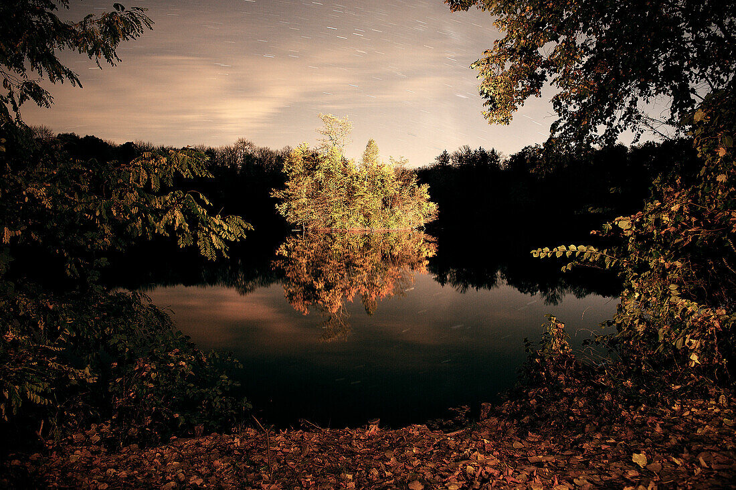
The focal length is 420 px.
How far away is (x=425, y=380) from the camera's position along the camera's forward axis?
12.5 metres

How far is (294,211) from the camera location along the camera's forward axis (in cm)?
5616

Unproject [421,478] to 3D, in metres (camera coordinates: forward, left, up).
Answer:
(5.57, -0.71, -3.08)

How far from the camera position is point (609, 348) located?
10883mm

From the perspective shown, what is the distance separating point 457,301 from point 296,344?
10.9 metres

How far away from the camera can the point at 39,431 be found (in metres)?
7.07

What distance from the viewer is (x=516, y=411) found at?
9188 mm

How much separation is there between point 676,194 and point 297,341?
1323cm

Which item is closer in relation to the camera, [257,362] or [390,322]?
[257,362]

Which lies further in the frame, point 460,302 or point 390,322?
point 460,302

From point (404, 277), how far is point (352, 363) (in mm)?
17174

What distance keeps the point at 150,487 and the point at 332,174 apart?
4792cm

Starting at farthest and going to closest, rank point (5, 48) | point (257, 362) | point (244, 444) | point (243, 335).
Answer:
point (243, 335)
point (257, 362)
point (244, 444)
point (5, 48)

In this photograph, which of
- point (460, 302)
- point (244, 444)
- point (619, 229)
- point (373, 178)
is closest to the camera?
point (244, 444)

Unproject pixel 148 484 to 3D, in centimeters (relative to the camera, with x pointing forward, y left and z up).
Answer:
(573, 299, -326)

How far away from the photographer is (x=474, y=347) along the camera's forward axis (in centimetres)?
1570

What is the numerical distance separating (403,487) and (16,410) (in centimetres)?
463

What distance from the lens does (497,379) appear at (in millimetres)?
12578

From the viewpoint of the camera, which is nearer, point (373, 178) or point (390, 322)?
point (390, 322)

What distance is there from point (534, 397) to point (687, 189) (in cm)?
521

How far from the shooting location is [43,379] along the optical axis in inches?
237

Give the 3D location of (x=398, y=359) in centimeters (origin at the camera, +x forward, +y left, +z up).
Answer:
(1432, -103, -390)

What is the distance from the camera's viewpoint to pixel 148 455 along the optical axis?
668cm
